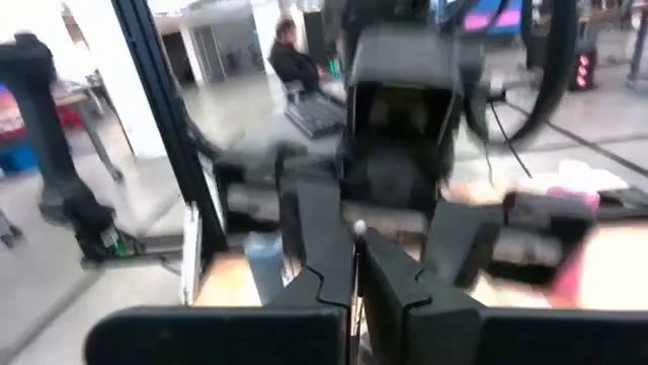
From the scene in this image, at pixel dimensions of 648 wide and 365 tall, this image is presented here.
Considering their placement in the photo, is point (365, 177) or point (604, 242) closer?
point (365, 177)

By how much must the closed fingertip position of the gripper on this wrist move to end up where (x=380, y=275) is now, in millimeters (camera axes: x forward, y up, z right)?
(-34, -2, 2)

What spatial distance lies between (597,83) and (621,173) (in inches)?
104.34

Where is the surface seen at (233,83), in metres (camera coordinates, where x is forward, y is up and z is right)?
(5.531, 1.681, -1.522)

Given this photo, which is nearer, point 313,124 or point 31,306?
point 313,124

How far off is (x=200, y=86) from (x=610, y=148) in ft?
17.81

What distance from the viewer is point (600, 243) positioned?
48.4 centimetres

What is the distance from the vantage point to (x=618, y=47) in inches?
167.80

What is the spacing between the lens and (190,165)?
52.8 cm

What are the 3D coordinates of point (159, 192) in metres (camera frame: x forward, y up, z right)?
(3.162, -0.082, -1.584)

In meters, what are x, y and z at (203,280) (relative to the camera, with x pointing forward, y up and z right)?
(0.555, -0.163, -0.204)

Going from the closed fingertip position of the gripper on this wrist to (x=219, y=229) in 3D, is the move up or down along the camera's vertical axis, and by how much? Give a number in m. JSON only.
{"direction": "down", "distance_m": 0.064}

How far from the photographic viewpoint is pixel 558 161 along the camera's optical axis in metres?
2.50

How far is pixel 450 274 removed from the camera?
0.13 m

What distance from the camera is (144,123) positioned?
12.902 feet

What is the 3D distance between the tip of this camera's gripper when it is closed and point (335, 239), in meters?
0.02

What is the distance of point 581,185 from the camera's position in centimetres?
36.2

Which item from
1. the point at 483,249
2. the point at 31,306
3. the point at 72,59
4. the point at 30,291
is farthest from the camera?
the point at 72,59

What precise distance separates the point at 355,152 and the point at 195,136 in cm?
41.0

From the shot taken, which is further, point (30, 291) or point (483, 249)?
point (30, 291)

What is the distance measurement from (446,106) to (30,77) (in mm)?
614

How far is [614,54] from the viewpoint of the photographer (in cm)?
425.6

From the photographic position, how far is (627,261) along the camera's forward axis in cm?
44.6

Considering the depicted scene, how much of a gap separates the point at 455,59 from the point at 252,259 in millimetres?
300

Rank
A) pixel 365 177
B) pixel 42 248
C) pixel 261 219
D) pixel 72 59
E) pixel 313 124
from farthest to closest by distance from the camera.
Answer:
pixel 72 59
pixel 42 248
pixel 313 124
pixel 261 219
pixel 365 177

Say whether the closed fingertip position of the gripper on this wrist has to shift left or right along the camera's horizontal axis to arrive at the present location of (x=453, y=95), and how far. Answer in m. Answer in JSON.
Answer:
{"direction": "right", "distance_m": 0.043}
